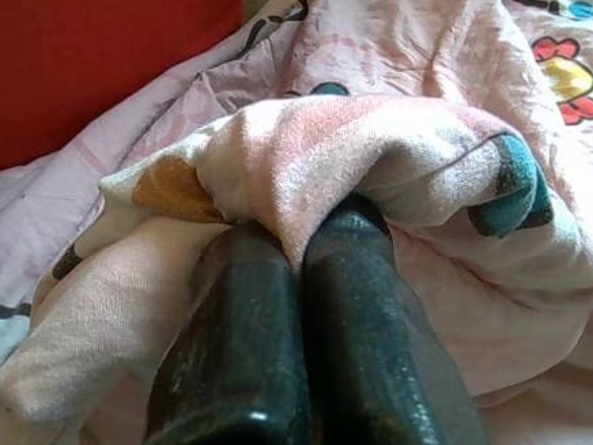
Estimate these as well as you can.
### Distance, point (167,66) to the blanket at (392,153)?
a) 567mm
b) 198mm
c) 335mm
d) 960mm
a

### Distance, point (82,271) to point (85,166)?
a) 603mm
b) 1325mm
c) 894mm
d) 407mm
d

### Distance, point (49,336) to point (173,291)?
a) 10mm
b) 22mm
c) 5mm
b

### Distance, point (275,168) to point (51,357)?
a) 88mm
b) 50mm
b

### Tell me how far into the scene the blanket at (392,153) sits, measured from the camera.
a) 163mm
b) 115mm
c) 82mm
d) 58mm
c

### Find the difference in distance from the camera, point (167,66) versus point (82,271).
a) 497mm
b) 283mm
a

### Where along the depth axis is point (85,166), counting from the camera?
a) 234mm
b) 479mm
b

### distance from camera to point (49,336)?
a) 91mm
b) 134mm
a

